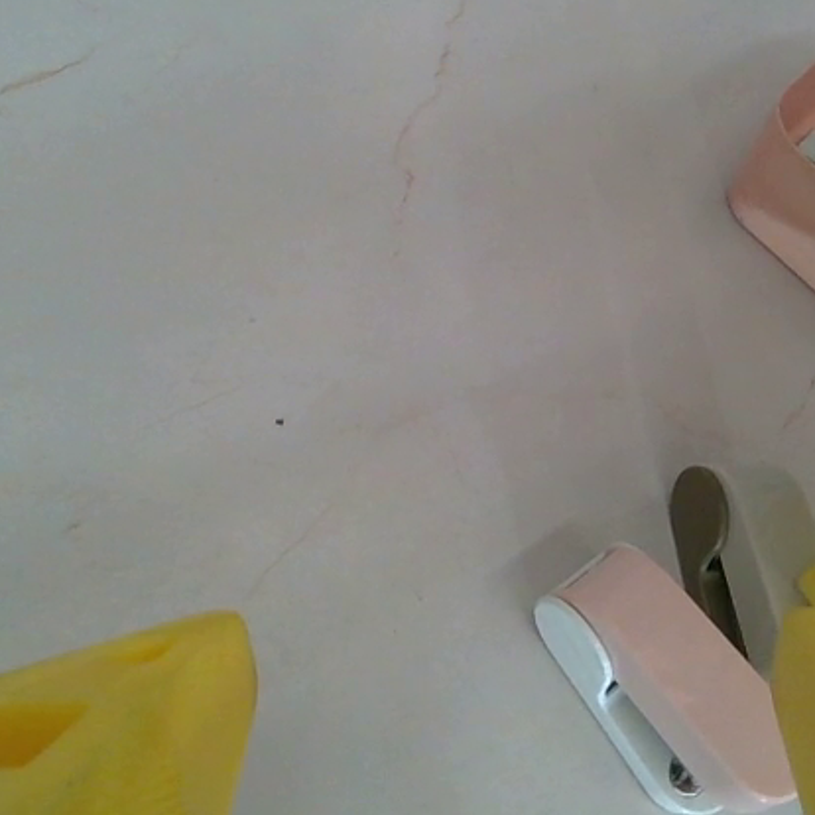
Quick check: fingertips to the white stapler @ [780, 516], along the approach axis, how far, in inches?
3.9 in
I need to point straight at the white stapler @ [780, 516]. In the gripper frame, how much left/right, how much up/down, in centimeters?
right 7.2 cm, down 5.4 cm
